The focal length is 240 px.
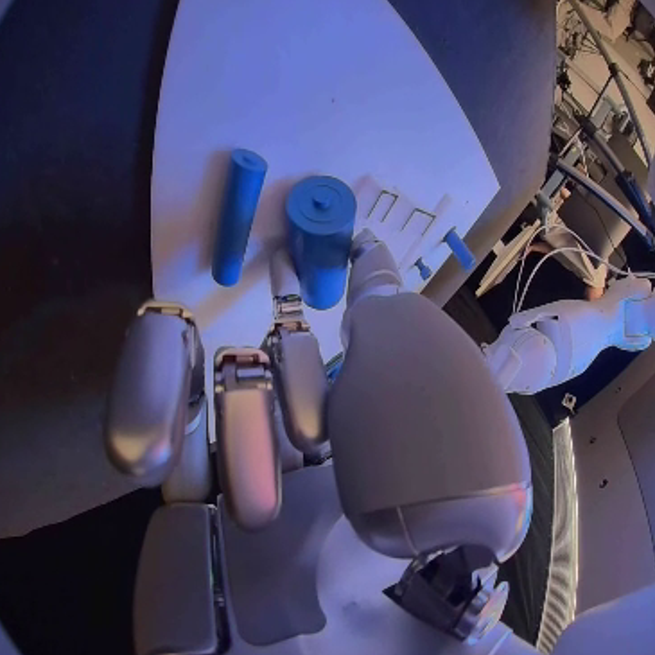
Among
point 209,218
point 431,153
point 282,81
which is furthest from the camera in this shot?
point 431,153

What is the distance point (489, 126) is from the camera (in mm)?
161

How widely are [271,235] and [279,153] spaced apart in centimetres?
3.9

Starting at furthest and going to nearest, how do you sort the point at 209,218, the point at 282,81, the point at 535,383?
the point at 535,383, the point at 209,218, the point at 282,81

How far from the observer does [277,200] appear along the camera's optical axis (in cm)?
10.9

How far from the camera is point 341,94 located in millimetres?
85

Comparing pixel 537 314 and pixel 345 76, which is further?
pixel 537 314

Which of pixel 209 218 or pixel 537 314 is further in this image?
pixel 537 314

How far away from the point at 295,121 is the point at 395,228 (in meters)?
0.102

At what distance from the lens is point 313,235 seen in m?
0.104

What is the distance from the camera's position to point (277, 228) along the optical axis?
12.2cm

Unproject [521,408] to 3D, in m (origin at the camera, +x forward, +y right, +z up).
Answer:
(1.766, 1.809, -0.621)

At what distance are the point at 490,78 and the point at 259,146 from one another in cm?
18.1

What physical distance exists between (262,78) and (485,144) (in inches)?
8.82

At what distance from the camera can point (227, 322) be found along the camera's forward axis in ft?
0.498

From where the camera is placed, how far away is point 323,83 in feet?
0.256

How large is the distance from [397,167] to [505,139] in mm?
183

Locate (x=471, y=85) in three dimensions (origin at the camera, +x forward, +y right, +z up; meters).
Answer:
(0.116, 0.099, 0.136)

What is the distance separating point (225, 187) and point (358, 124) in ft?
0.224

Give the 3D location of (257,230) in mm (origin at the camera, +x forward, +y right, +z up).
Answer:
(115, -36, 39)

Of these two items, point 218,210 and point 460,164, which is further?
point 460,164

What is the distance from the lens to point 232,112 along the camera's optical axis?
0.069m

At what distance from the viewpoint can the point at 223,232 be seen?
0.091 m
